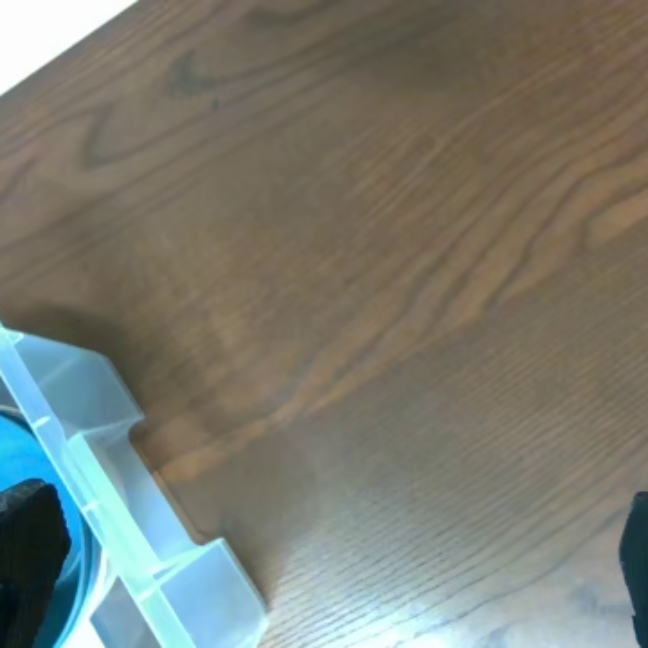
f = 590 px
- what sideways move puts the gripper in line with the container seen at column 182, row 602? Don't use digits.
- eight centimetres left
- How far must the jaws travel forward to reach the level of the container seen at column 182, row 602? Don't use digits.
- fifteen centimetres
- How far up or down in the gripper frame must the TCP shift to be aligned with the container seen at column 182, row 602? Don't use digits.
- twenty centimetres down
